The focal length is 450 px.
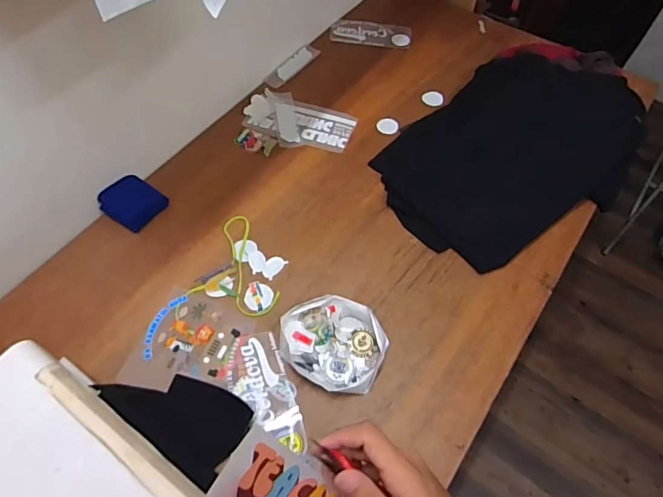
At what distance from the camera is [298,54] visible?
1.32 m

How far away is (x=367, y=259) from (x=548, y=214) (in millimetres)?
398

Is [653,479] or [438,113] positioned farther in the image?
[653,479]

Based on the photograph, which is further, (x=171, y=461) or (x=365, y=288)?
(x=365, y=288)

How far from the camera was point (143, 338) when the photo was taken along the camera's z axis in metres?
0.89

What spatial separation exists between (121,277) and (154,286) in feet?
0.25

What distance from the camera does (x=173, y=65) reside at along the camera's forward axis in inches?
40.76

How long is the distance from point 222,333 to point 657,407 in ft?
5.15

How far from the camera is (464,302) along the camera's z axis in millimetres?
915

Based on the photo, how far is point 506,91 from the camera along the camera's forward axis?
1070 millimetres

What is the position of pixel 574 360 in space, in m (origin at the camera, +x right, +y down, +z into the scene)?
(0.887, 0.410, 1.646)

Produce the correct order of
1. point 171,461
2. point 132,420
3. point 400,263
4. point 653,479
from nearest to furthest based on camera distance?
1. point 171,461
2. point 132,420
3. point 400,263
4. point 653,479

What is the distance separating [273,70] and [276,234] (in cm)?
53.9

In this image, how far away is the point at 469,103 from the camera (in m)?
1.12

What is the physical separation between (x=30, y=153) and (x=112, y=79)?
0.730 ft

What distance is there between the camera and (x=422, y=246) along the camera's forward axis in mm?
991

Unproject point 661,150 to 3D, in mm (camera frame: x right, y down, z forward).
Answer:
(1492, -445, 2040)

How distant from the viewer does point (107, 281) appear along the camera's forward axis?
0.94 metres

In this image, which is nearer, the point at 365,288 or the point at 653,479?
the point at 365,288

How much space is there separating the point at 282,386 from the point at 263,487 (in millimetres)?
528

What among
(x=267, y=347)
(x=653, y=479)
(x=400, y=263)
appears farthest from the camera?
(x=653, y=479)

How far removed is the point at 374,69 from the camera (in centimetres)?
130.8

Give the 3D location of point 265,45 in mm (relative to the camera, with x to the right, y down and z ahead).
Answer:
(-176, -548, 1216)
